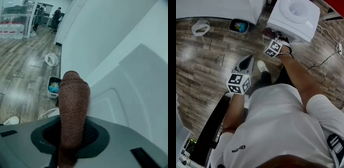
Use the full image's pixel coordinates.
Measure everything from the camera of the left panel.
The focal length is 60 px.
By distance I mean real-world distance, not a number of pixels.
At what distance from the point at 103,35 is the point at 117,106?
383 millimetres

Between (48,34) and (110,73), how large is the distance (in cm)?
326.3

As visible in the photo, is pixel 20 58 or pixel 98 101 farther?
pixel 20 58

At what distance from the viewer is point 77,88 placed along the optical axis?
0.079 meters

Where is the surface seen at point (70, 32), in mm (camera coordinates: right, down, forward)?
(-236, -1152, 1021)

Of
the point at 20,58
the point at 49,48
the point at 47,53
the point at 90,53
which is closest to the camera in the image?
the point at 90,53

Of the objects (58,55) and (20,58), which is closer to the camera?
(20,58)

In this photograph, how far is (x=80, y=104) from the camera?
7.3 centimetres

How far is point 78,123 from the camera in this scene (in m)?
0.063

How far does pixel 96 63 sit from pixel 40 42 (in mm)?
1980

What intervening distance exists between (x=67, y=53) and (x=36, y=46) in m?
1.113

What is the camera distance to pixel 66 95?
74 mm

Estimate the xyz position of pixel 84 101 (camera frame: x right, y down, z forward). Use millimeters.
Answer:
(1, 24, 78)

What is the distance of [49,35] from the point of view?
6.066 ft

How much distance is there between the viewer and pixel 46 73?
846 millimetres

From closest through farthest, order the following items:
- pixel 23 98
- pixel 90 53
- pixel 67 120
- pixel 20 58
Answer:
pixel 67 120 → pixel 90 53 → pixel 23 98 → pixel 20 58

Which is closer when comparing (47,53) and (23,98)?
(23,98)

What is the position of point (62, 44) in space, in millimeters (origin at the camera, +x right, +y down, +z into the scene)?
(-669, -1322, 1633)

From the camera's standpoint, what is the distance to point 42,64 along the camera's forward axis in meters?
0.905

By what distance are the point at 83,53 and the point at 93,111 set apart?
45.0cm

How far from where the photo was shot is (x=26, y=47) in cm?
82.6

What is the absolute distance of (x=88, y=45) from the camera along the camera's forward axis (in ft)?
1.328

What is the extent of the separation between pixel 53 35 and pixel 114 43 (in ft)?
10.671
